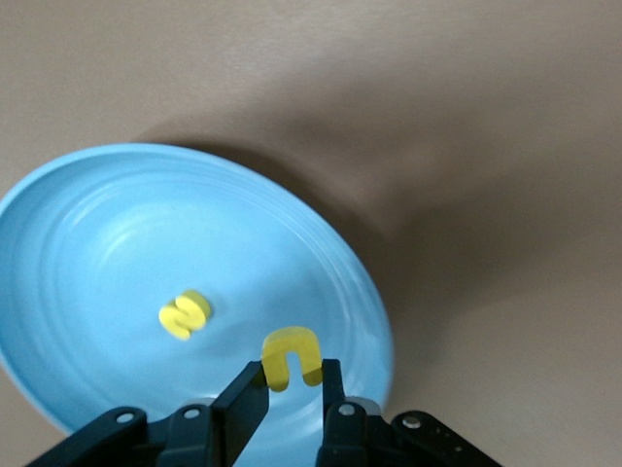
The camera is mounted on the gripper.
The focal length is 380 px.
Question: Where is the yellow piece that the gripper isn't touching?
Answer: On the blue plate

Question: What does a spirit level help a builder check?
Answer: Whether a surface is level or plumb

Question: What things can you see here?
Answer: A blue plate, two yellow letter-like pieces, a black gripper

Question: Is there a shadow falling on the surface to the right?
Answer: Yes, there is

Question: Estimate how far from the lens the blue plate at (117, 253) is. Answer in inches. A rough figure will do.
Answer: 7 in

